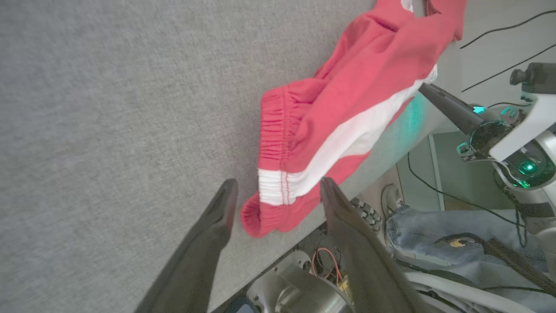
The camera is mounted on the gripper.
Operator: Check whether the point at (x=55, y=85) lies at a greater depth than the point at (x=483, y=170).
Robot: No.
Operator: Check whether the point at (x=114, y=63) lies at a greater depth than the point at (x=163, y=278).
Robot: Yes.
Operator: Check whether the point at (x=192, y=104) lies at a greater depth than the point at (x=470, y=144).
Robot: No.
Operator: Check whether the gathered waistband at (x=271, y=174) lies at a greater depth than the point at (x=370, y=15).
Robot: No.
Operator: I'm wondering how far the point at (x=192, y=104) is from the gathered waistband at (x=271, y=174).
Robot: 65 millimetres.
Operator: Based on this photo, what's the distance between the point at (x=55, y=85) and the point at (x=370, y=15)?
Robot: 191 millimetres.
